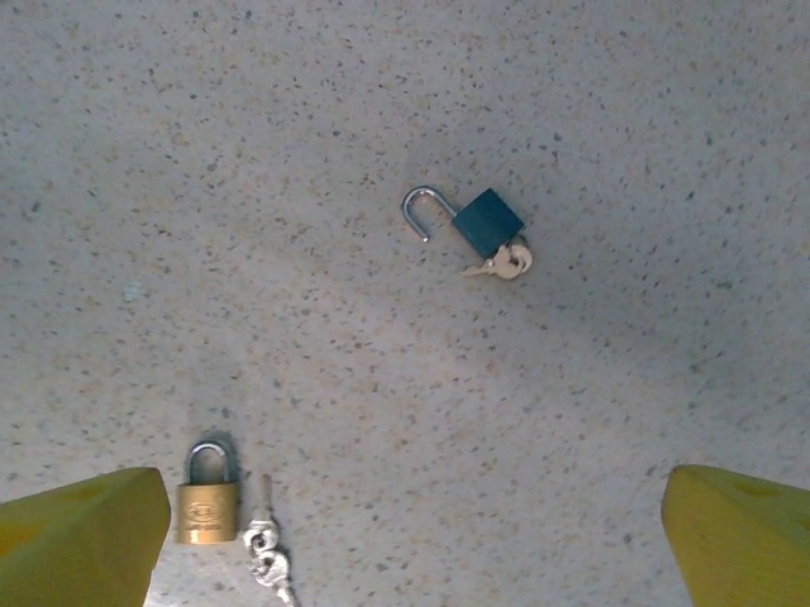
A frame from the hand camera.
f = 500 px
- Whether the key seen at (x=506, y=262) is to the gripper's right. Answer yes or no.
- Yes
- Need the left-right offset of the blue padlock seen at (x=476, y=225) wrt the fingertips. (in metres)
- 0.030 metres right
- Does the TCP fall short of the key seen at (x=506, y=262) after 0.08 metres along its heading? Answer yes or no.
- Yes
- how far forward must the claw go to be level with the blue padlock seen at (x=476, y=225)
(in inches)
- 6.1 inches
